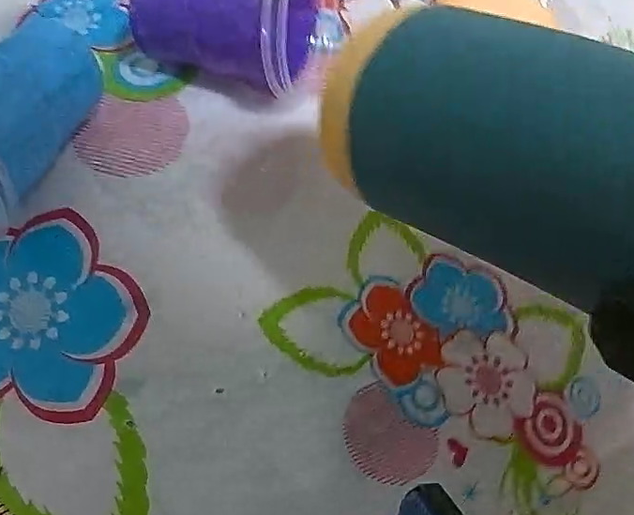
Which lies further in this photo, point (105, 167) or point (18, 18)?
point (18, 18)

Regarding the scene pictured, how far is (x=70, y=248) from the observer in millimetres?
219

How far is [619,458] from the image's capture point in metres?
0.20

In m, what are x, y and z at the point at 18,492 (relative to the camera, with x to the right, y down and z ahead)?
(-0.103, 0.083, 0.170)

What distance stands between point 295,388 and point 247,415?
20 millimetres

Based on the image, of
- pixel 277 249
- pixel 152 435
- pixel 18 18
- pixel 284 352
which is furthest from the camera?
pixel 18 18

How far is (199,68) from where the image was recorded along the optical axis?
275 millimetres

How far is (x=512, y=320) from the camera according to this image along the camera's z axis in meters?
0.23

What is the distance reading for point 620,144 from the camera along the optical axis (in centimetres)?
9.5

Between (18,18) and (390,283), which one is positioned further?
(18,18)

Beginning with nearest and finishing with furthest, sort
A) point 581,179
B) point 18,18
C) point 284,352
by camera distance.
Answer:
point 581,179, point 284,352, point 18,18

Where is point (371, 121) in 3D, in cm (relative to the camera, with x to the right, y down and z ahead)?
(1.4, -3.2, 13.4)

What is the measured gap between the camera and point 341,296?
22.2cm

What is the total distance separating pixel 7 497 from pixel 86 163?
147mm

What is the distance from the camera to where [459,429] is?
0.20 meters

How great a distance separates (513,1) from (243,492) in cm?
22.4

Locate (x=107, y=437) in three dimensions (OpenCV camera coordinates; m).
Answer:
(-0.072, 0.063, 0.185)

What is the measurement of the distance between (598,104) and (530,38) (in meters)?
0.02

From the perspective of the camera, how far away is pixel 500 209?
11.7 cm

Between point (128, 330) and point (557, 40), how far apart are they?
17.2cm

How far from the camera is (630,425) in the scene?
20.9 centimetres

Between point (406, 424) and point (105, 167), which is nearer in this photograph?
point (406, 424)

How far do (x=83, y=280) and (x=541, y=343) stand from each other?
0.19m
